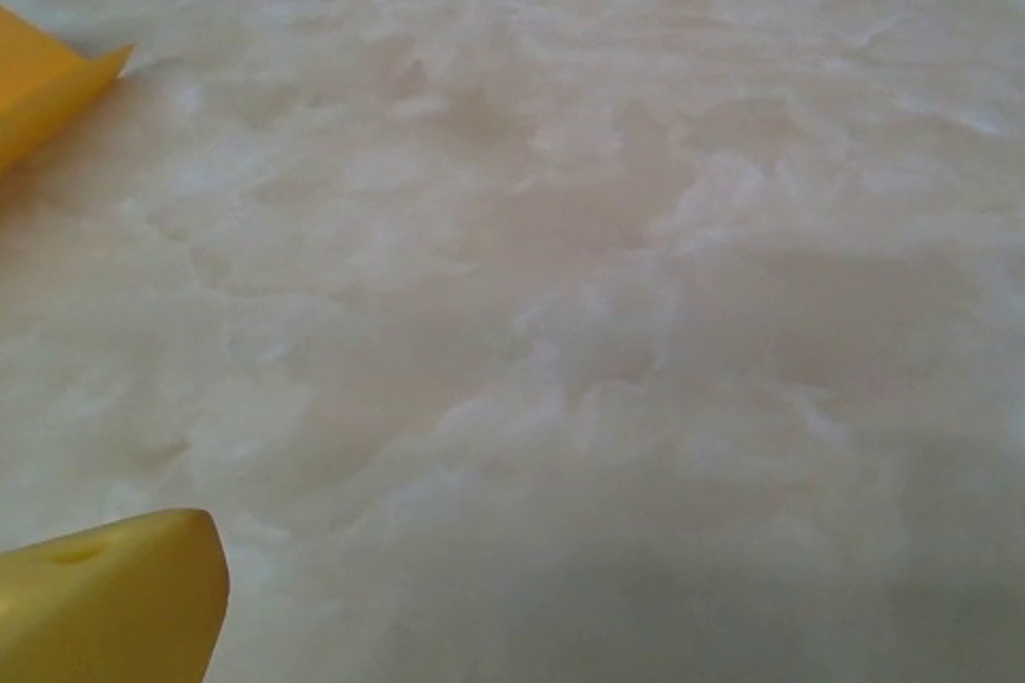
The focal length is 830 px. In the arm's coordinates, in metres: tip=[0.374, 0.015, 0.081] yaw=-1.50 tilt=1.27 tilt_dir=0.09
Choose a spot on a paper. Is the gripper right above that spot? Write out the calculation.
Paper: at (9, 94)
Spot straight below the gripper: below the image
Gap right in the image ~ -0.184 m
Gap up in the image ~ 0.160 m
Image right, in the arm's axes = (cos(yaw), sin(yaw)) = (cos(-1.50), sin(-1.50)) = (0.071, -0.997)
Image up, in the arm's axes = (-sin(yaw), cos(yaw)) = (0.997, 0.071)
Move = gap right * image right + gap up * image up = -0.184 * (0.071, -0.997) + 0.160 * (0.997, 0.071) = (0.146, 0.195) m
New position = tip + move = (0.374, 0.015) + (0.146, 0.195) = (0.520, 0.210) m
Length of the move = sqrt(0.146**2 + 0.195**2) = 0.244 m
Lined up (within 0.02 m)? 0.244 >= 0.02, so no
